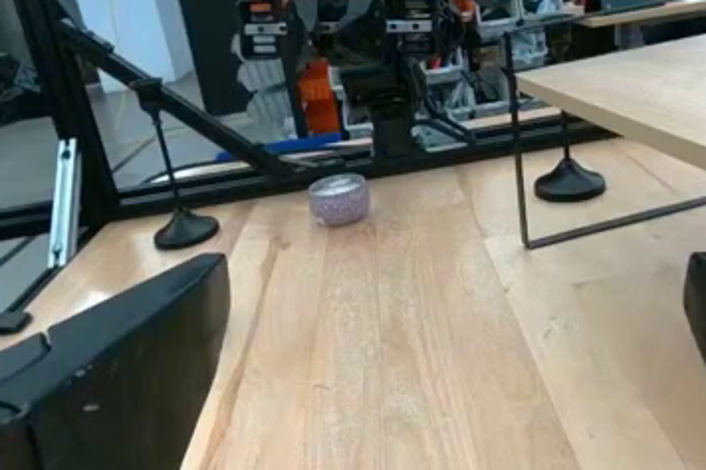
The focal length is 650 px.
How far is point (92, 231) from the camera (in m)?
0.758
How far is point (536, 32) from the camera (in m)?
2.335
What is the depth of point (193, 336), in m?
0.092
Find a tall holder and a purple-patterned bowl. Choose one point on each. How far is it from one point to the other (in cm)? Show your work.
Tall holder: at (193, 227), depth ≈ 67.9 cm
Purple-patterned bowl: at (338, 193), depth ≈ 63.2 cm
Offset in the image plane ≈ 16.2 cm
Depth offset = 67.9 − 63.2 = 4.7 cm
Straight-line distance = √(offset in the image plane² + depth offset²) = √(16.2² + 4.7²) = 16.9 cm
